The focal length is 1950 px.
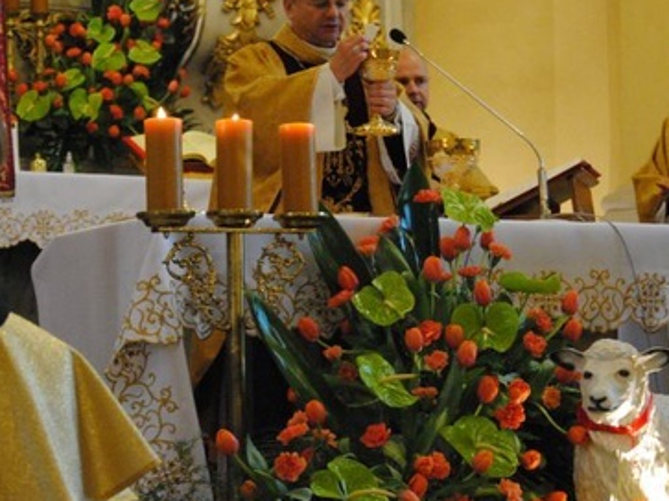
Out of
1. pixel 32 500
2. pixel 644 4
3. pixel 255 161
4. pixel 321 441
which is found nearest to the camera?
pixel 32 500

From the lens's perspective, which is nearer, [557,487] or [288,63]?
[557,487]

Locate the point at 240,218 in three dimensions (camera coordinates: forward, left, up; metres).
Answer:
(3.99, 0.19, 0.07)

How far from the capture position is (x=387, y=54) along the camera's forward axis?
502cm

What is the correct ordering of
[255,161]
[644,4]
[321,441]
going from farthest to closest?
[644,4] → [255,161] → [321,441]

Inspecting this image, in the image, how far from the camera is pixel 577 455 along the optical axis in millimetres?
4093

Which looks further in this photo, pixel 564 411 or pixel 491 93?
pixel 491 93

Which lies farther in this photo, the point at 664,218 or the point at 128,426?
the point at 664,218

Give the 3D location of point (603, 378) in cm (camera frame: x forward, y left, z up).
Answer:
(396, -55, -26)

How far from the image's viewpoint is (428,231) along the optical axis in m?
4.31

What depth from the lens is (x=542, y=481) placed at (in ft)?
13.9

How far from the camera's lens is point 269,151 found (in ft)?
17.5

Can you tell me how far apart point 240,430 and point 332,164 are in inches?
71.6

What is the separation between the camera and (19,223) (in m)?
5.35

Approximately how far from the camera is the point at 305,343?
4.13 metres

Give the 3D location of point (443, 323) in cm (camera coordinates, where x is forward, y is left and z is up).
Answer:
(411, -23, -15)

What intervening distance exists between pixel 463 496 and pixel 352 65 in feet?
5.26

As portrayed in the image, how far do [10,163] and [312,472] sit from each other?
1.36m

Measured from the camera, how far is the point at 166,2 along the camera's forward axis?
766cm

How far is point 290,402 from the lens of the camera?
4378 mm

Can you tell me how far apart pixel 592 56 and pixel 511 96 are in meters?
0.47

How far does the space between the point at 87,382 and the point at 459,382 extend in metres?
1.46

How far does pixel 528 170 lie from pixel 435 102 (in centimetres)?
55
